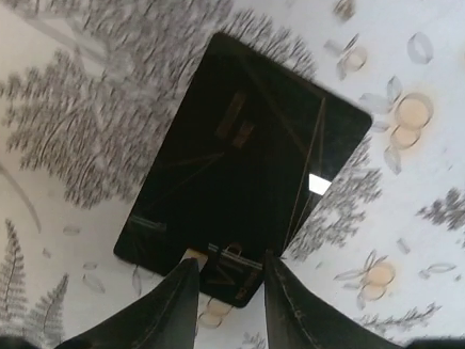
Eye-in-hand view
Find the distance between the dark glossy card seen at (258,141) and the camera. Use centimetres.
13.0 centimetres or so.

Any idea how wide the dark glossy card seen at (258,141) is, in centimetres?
Around 5.4 centimetres, I'd say.

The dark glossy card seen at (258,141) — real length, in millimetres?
close to 76 millimetres

